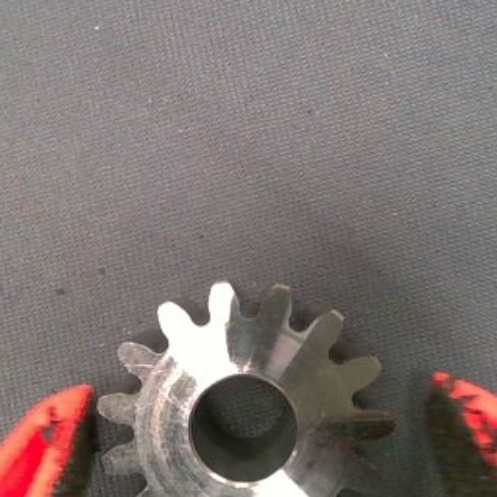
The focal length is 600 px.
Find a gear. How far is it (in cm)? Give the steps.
Pixel: (232, 488)
Edge pixels: (141, 390), (372, 476)
Size in the image = √((372 − 141)² + (476 − 390)²) = 246 px
Actual size ≈ 3.5 cm
Distance from the camera = focal length × actual size / size in the image = 600 × 3.5 / 246 = 8.5 cm
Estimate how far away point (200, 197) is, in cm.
10.8
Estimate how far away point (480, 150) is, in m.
0.107
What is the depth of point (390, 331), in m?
0.105
